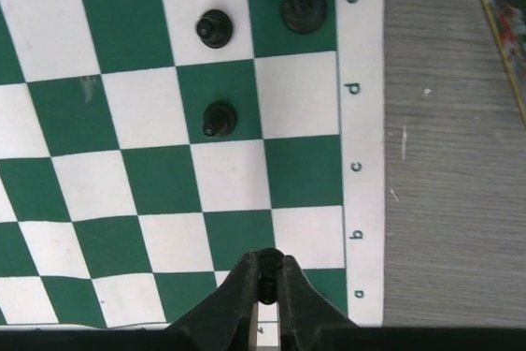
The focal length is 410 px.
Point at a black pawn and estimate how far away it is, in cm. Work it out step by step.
Pixel: (214, 25)
Opposite edges: (202, 15), (228, 41)
Span in the image = √((228 - 202)² + (41 - 15)²) = 37 px
Real span ≈ 1.5 cm
Distance from the camera = focal length · real span / span in the image = 410 · 1.5 / 37 = 16.6 cm
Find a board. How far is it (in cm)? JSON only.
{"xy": [99, 211], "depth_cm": 22.2}
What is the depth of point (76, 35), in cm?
18.5
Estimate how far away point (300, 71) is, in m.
0.182
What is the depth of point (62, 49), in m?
0.188
